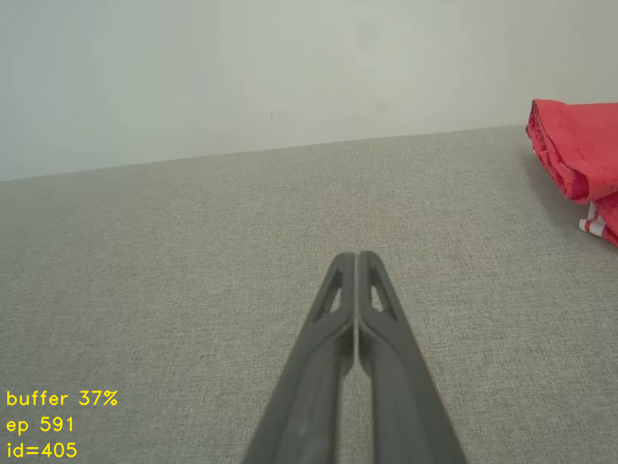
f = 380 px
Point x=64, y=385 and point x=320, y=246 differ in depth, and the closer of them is point x=64, y=385.
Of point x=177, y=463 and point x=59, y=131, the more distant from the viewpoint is point x=59, y=131.
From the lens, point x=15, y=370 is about 232 millimeters away.
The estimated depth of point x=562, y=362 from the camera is 167 millimeters.
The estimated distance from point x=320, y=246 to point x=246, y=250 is 53 millimeters.
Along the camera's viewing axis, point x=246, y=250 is 279 millimeters out.
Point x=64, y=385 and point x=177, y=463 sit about 87 millimeters from each other.
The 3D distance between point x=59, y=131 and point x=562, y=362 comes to 766 millimeters.
